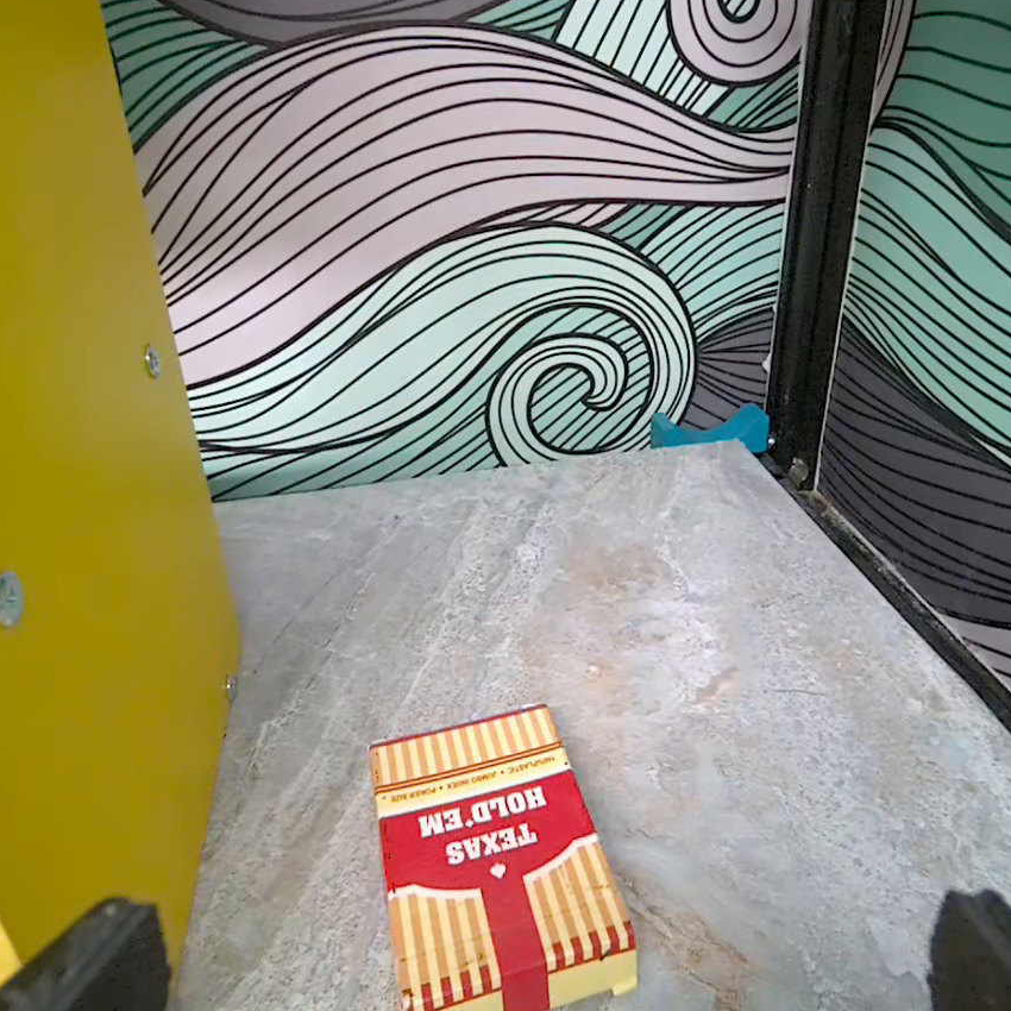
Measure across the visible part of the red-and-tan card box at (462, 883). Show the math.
Actual size ≈ 6.4 cm
Edges: (386, 901), (600, 851)
Size in pixels = sqrt((600 - 386)^2 + (901 - 851)^2) = 220 px
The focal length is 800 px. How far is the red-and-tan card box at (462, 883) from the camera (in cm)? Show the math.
Depth = focal length * actual size / size in pixels = 800 * 6.4 / 220 = 23.3 cm
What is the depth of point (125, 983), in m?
0.088
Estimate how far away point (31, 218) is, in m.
0.180
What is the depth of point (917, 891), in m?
0.253
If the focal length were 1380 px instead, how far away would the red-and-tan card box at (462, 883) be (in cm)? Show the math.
Depth = focal length * actual size / size in pixels = 1380 * 6.4 / 220 = 40.1 cm
